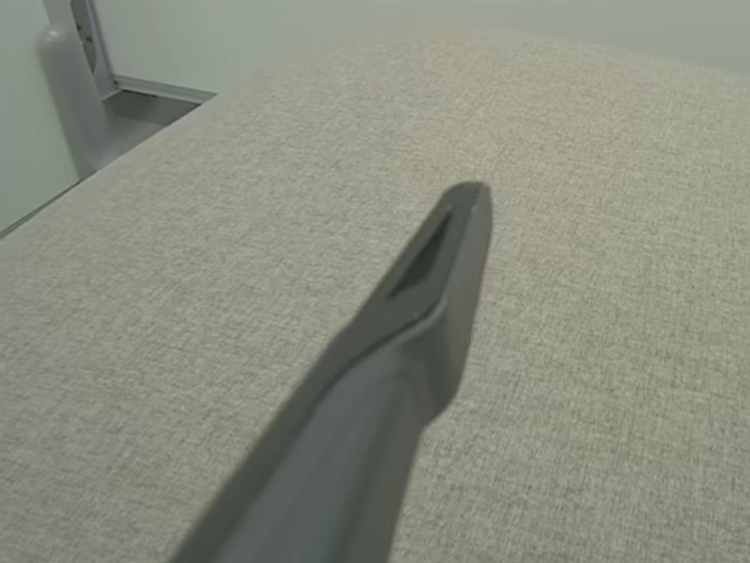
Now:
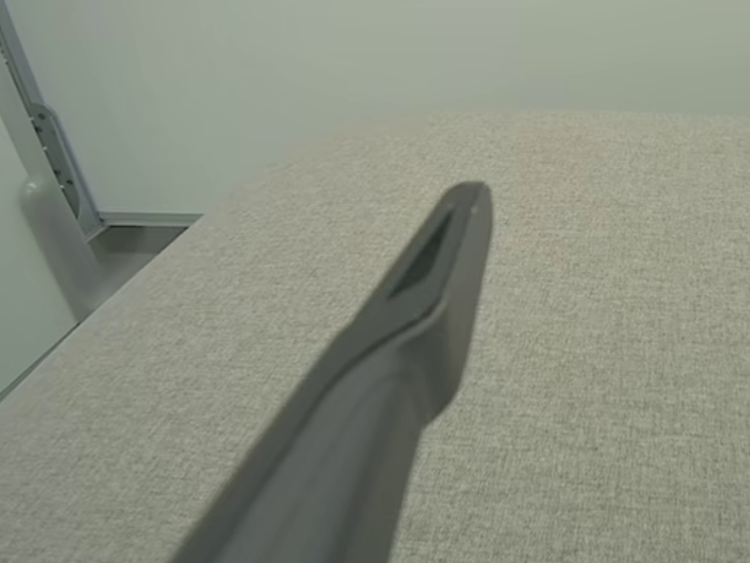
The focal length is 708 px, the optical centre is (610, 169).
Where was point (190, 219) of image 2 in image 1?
[204, 96]
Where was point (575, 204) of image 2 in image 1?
[613, 142]
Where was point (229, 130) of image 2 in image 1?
[256, 14]
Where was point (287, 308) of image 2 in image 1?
[305, 196]
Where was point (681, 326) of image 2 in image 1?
[712, 282]
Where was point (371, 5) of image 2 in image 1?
out of view
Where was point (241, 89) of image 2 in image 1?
out of view
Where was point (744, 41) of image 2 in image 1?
out of view
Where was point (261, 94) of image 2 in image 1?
out of view
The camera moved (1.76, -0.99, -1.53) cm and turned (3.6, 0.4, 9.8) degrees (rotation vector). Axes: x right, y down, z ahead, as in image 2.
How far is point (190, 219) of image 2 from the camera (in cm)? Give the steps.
In image 1: (204, 96)
Lens distortion: small
Without the rotation = (204, 96) rotated by (-3.6, -0.4, -9.8) degrees = (195, 211)
Disparity in y = 211 - 219 = -8 px, too small to triangulate
Estimated depth: about 93.1 cm
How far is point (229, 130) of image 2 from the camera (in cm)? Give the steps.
In image 1: (256, 14)
Lens distortion: small
Without the rotation = (256, 14) rotated by (-3.6, -0.4, -9.8) degrees = (236, 122)
Disparity in y = 122 - 130 = -8 px, too small to triangulate
Estimated depth: about 86.9 cm
